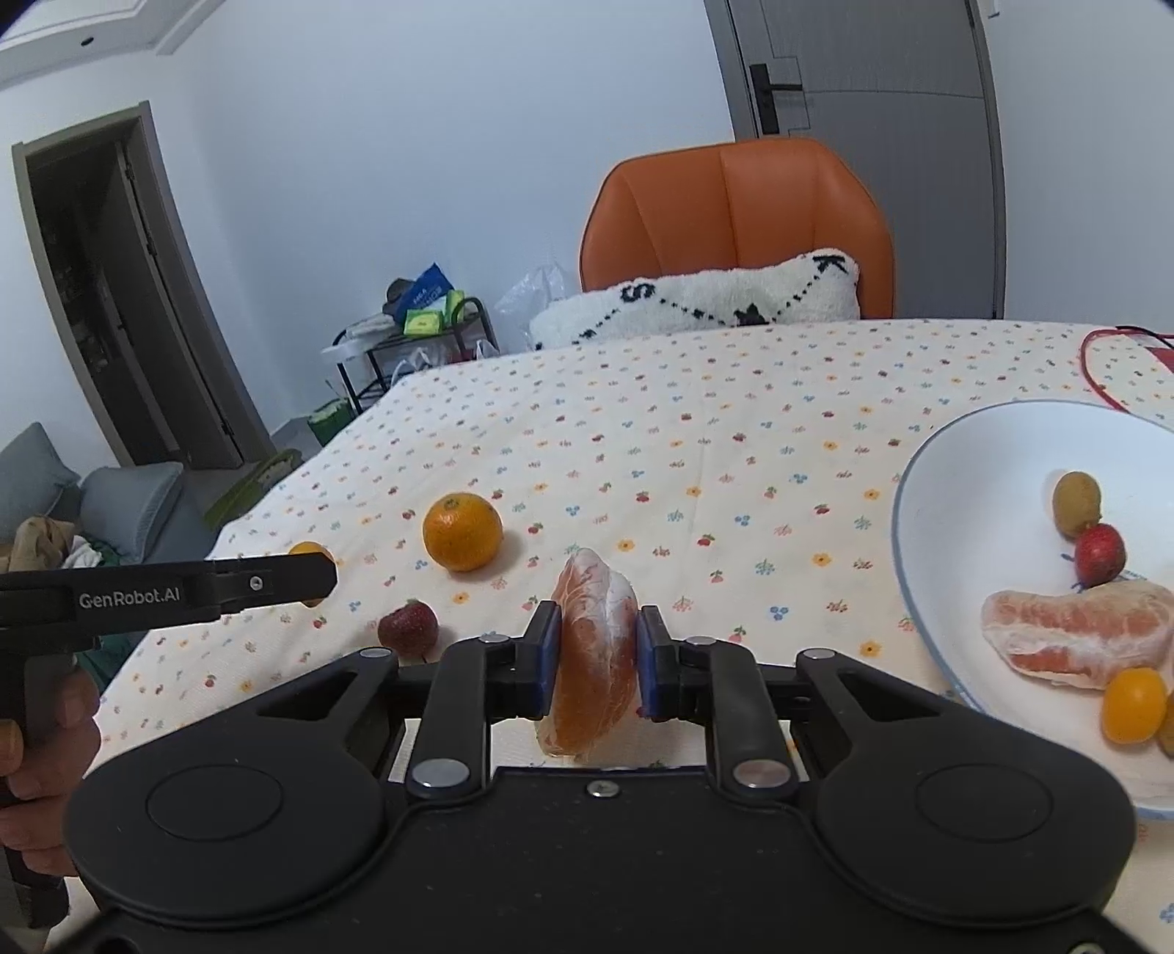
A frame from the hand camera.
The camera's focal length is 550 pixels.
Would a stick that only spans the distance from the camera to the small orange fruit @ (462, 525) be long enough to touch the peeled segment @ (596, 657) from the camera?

yes

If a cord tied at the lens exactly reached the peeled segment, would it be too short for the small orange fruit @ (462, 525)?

yes

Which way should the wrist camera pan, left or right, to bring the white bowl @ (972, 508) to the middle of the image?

right

